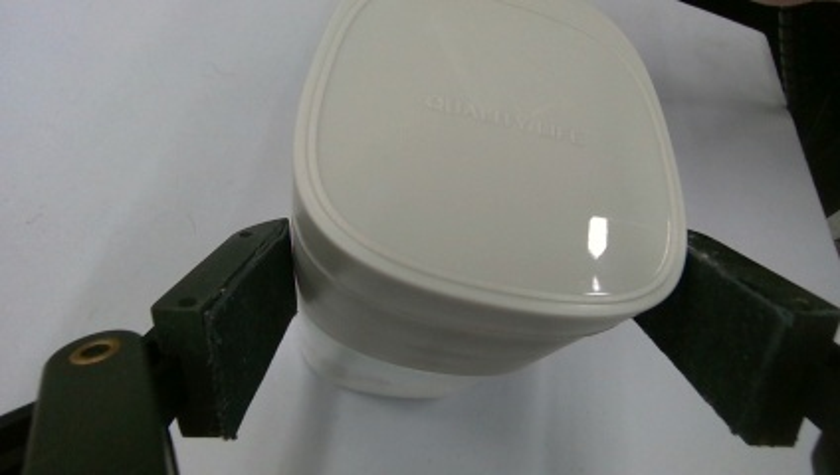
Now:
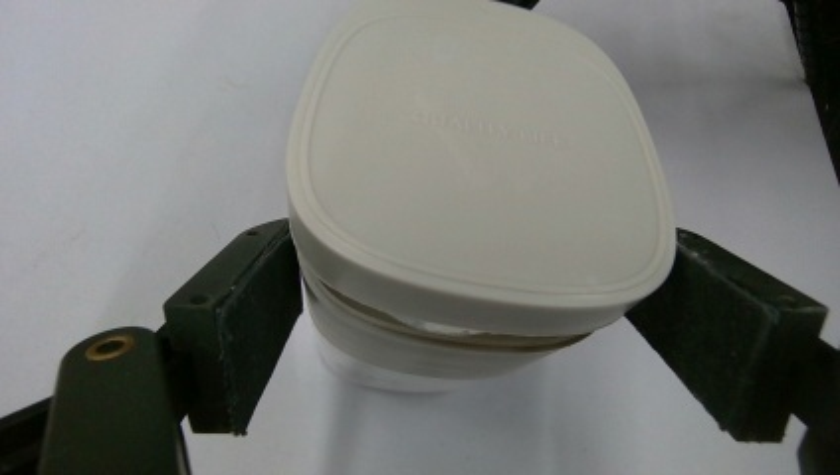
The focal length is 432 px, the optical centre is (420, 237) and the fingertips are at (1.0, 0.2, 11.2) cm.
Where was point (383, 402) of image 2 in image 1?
[364, 408]
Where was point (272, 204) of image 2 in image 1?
[255, 197]
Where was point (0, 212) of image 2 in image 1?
out of view
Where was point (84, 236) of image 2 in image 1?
[42, 220]
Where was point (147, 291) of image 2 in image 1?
[111, 283]
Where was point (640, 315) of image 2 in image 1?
[648, 317]
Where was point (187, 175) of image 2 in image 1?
[164, 161]
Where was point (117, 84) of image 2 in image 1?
[93, 62]
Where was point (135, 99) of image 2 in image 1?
[112, 80]
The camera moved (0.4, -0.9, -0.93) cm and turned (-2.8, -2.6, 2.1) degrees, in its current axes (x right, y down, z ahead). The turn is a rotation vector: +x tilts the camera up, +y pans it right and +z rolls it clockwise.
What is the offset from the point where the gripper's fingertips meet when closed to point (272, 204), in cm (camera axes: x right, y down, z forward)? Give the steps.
Same point in image 1: (255, 197)
Lens distortion: small
Corrected for the turn = (255, 197) rotated by (2.8, 2.6, -2.1) degrees = (275, 182)
Shift in y = 182 - 204 = -22 px
Pixels from centre = 182 - 237 = -55 px
Depth = (focal length · move down - pixels from centre · move ahead) / shift = (432 · (-0.9) - (-55) · (-0.93)) / (-22) = (-388.8 - 51.15) / (-22) = -439.95 / (-22) = 20.0 cm
Right of the camera = (x - centre x) · depth / focal length = (272 - 420) · 20.0 / 432 = -6.9 cm
Down from the camera = (y - centre y) · depth / focal length = (204 - 237) · 20.0 / 432 = -1.5 cm
From the fingertips = (right, down, depth) - fingertips = (-6.9, -1.5, 20.0) - (1.0, 0.2, 11.2) = (-7.9, -1.7, 8.8) cm
Between the fingers? no
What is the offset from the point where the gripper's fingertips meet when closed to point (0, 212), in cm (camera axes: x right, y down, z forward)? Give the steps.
Same point in image 1: out of view, so can't triangulate
Estimated depth ≈ 18.0 cm
Right of the camera = (x - centre x) · depth / focal length = (0 - 420) · 18.0 / 432 = -17.5 cm
Down from the camera = (y - centre y) · depth / focal length = (212 - 237) · 18.0 / 432 = -1.0 cm
From the fingertips = (right, down, depth) - fingertips = (-17.5, -1.0, 18.0) - (1.0, 0.2, 11.2) = (-18.5, -1.2, 6.8) cm
Between the fingers? no
